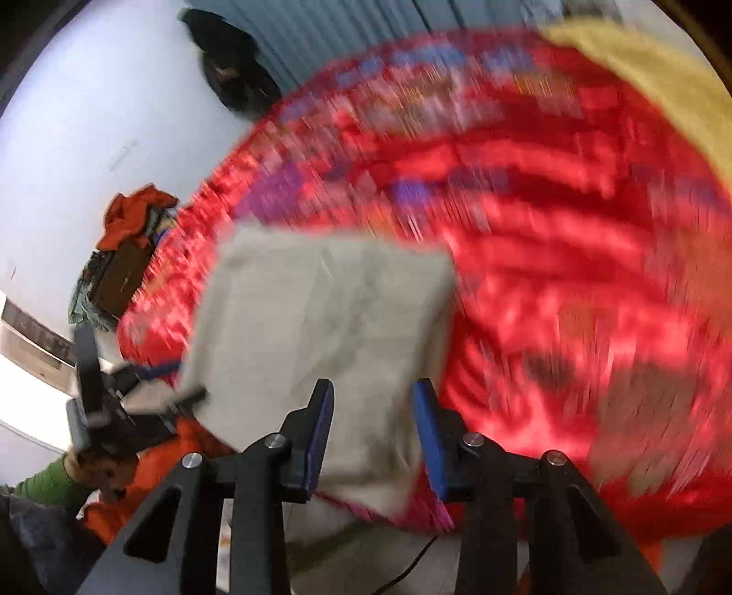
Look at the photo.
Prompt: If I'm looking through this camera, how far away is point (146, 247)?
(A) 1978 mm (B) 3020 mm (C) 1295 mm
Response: C

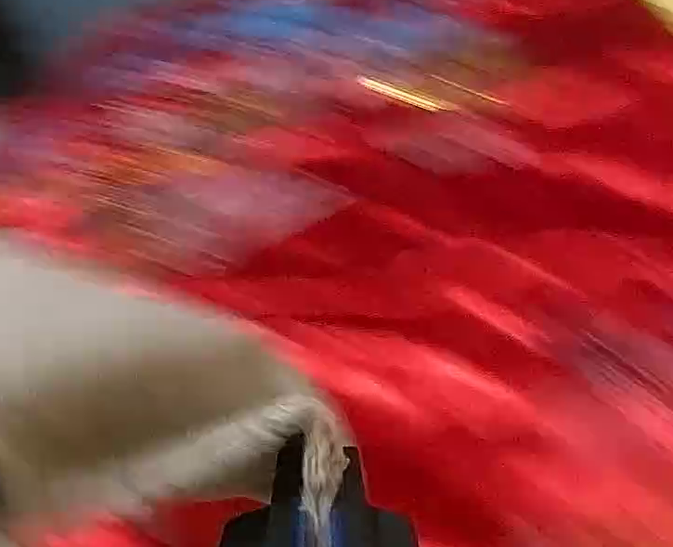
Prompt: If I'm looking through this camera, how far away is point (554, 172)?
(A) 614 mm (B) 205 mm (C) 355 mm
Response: C

